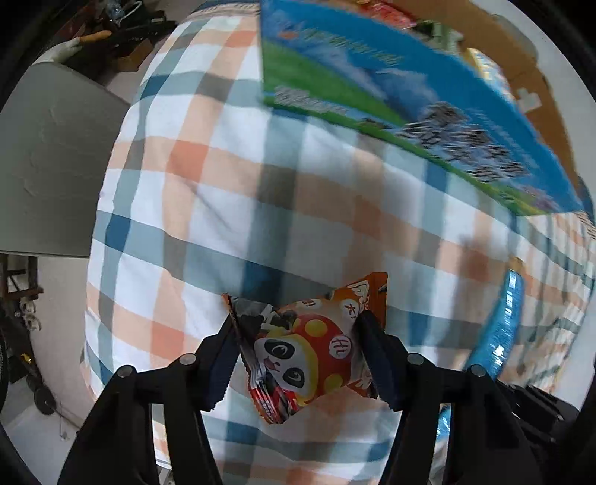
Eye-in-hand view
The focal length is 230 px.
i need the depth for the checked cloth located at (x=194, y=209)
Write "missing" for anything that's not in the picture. 0.149 metres
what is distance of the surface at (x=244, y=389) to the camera 0.150 metres
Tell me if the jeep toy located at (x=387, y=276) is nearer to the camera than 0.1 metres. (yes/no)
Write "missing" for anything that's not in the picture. missing
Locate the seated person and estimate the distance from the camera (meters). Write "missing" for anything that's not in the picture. missing
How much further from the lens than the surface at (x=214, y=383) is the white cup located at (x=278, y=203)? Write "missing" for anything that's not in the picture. missing
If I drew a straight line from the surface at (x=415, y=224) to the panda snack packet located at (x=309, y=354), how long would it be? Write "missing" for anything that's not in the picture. 0.133 metres
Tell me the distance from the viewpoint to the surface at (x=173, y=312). 0.149 metres
